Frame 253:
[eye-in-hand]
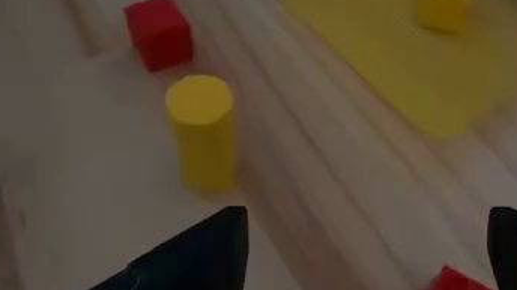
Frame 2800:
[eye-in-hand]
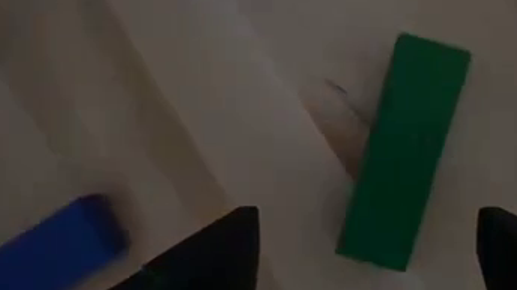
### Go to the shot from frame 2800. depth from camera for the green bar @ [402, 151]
It's 0.157 meters away.

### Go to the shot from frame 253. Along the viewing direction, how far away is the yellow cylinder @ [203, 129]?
Somewhere near 0.217 meters.

